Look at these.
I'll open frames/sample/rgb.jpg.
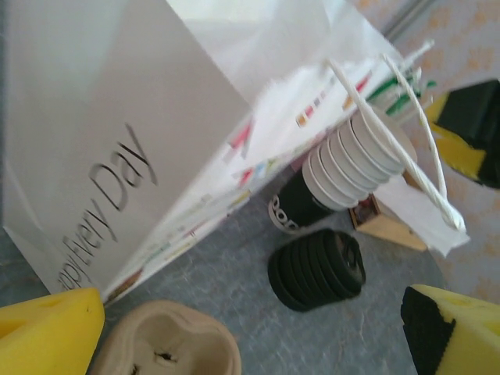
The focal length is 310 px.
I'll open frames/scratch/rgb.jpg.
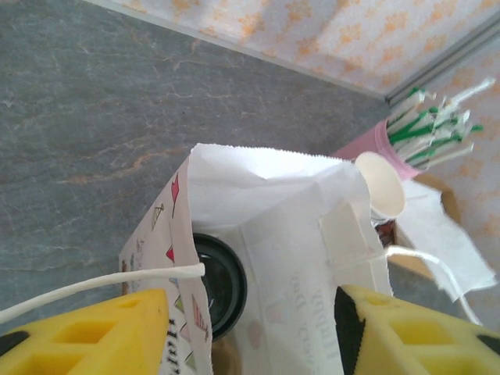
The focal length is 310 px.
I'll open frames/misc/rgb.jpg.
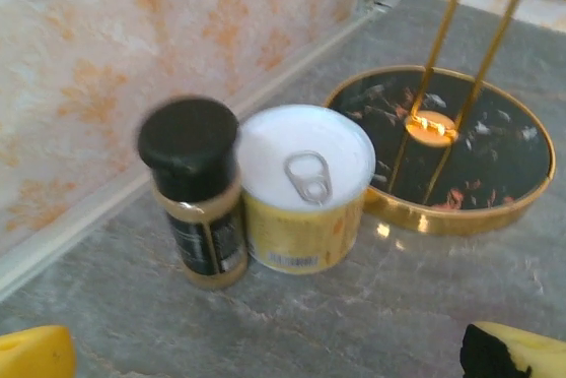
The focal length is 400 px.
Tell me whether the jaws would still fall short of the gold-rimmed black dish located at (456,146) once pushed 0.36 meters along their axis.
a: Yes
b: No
b
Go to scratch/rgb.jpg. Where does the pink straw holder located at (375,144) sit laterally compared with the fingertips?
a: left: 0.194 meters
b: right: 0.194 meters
b
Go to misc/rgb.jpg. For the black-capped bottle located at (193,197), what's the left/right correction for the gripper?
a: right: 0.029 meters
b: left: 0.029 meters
b
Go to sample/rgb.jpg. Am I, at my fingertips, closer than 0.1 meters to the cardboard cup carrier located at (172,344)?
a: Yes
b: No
b
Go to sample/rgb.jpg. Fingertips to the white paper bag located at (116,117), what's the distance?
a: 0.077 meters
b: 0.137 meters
a
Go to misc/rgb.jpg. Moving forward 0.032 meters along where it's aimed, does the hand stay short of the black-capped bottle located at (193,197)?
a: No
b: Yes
b
